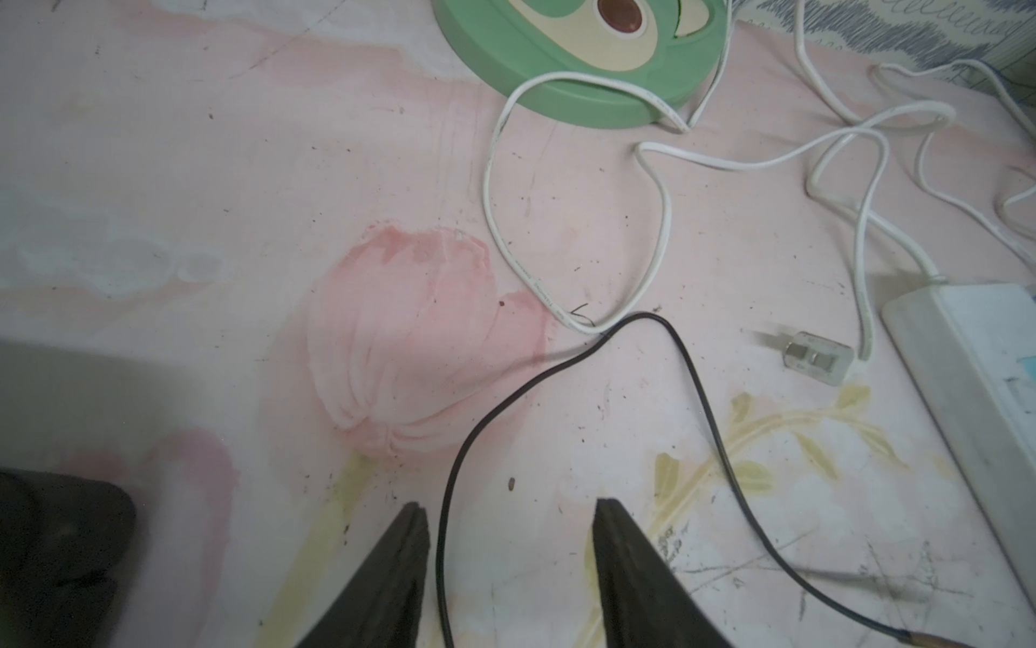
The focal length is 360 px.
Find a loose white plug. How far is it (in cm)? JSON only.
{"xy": [813, 360], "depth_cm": 19.7}
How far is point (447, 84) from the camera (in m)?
0.236
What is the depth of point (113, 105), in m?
0.190
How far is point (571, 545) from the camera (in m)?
0.149
